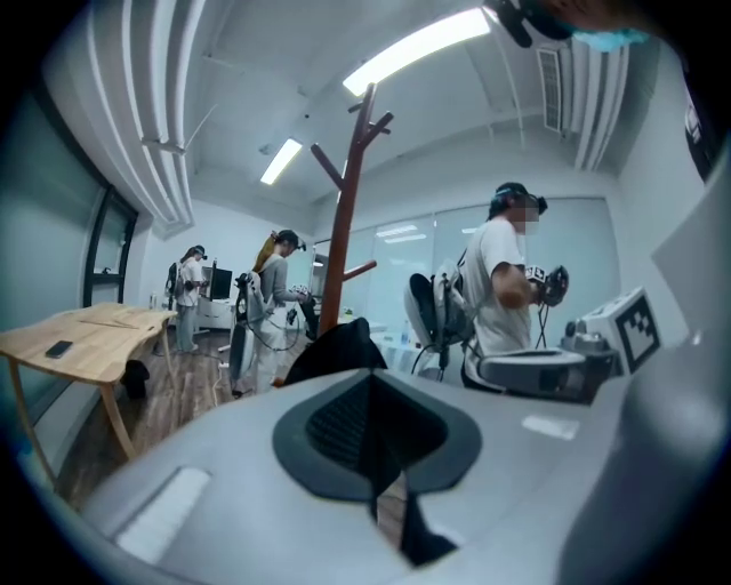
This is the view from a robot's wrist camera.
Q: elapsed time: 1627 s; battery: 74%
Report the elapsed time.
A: 1627 s
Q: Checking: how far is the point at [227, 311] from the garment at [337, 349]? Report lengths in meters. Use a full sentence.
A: The distance of the point at [227, 311] from the garment at [337, 349] is about 4.06 metres.
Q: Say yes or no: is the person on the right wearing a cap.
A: Yes, the person on the right is wearing a dark cap.
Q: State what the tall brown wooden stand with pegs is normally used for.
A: It is normally used for hanging coats, hats or bags.
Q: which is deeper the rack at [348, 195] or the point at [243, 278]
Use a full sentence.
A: In this photo, of the rack at [348, 195] and the point at [243, 278], the more distant one is the point at [243, 278].
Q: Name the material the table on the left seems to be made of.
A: Light-coloured wood
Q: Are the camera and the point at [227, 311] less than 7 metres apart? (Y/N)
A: Y.
